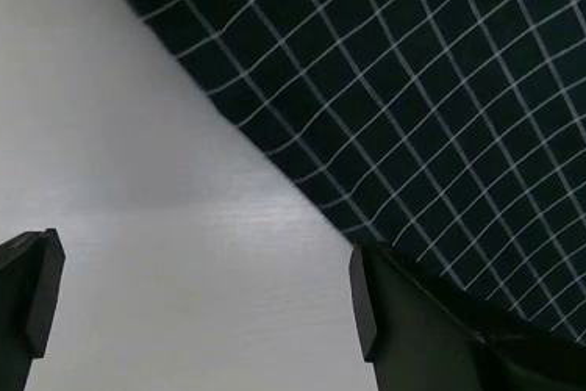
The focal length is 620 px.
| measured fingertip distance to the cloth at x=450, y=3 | 14 centimetres. |
